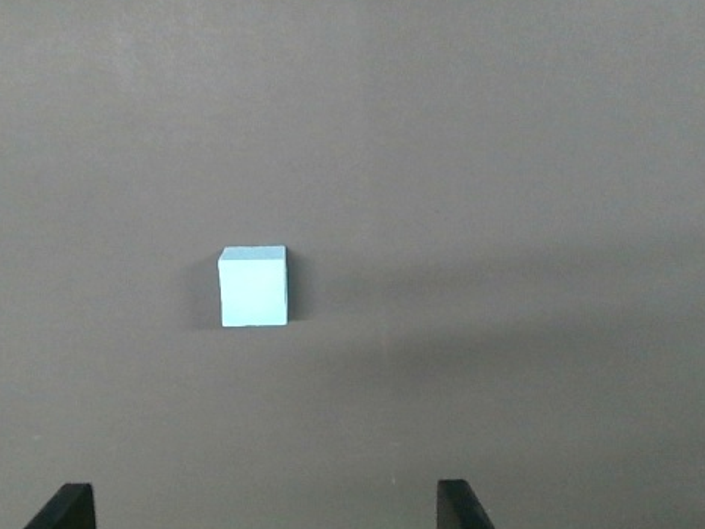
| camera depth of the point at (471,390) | 62 centimetres |
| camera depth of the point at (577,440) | 64 centimetres |
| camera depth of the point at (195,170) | 55 centimetres |
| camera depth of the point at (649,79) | 57 centimetres |
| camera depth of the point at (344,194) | 56 centimetres |
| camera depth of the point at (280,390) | 60 centimetres |
